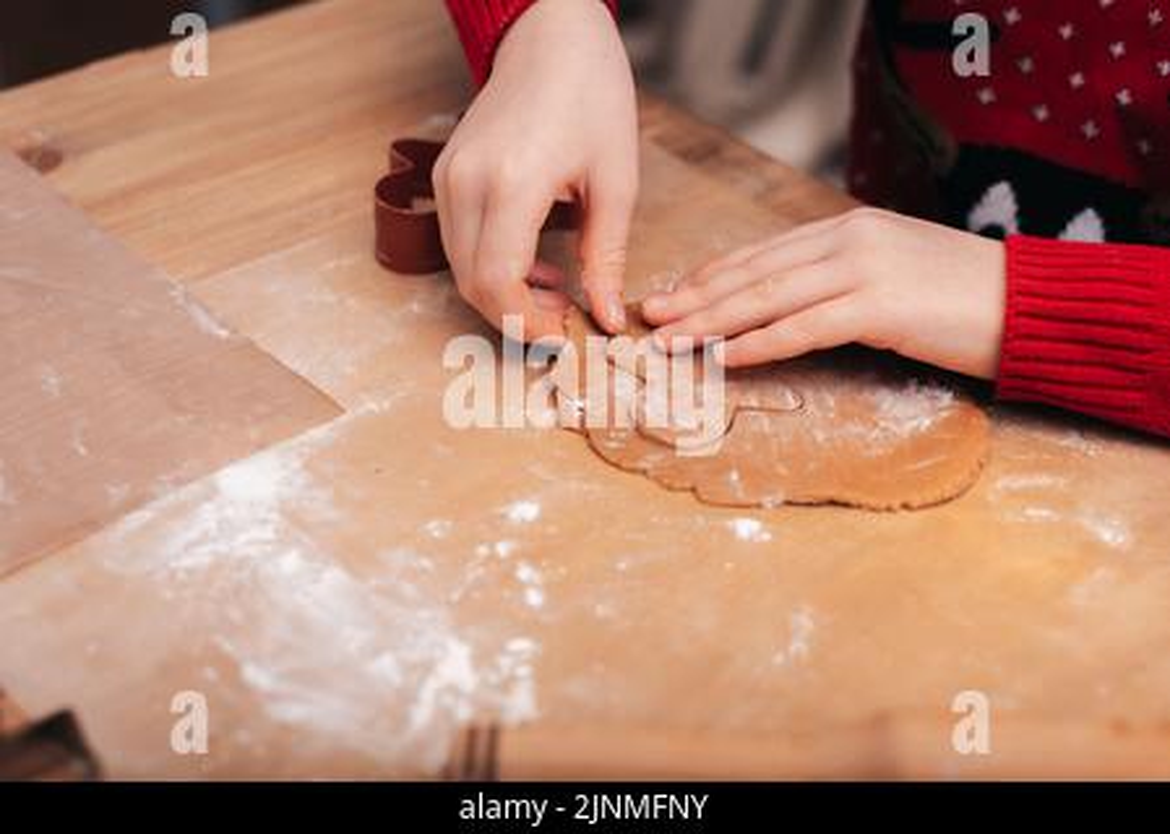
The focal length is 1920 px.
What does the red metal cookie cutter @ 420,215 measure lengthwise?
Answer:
I'd guess 8.5 cm.
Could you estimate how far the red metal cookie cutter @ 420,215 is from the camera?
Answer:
Estimated at 78.5 cm.
